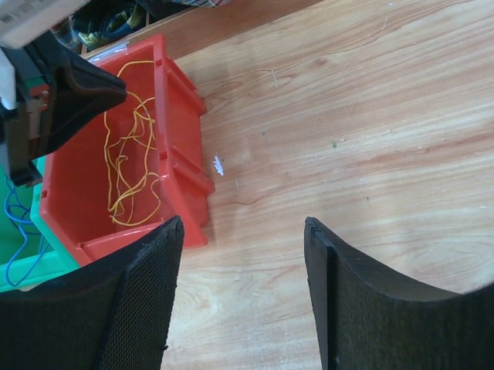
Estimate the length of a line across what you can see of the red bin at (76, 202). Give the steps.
Physical span ≈ 13.3 cm
Opposite edges: (46, 162), (200, 137)
Span in the image = sqrt((200 - 46)^2 + (162 - 137)^2) = 156 px
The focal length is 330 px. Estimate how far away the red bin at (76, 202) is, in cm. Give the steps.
Depth = focal length * physical span / span in the image = 330 * 13.3 / 156 = 28.1 cm
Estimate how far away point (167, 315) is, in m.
0.120
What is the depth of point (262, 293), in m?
0.260
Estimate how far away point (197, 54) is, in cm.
37.4
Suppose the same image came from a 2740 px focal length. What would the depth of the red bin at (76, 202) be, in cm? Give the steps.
Depth = focal length * physical span / span in the image = 2740 * 13.3 / 156 = 233.6 cm
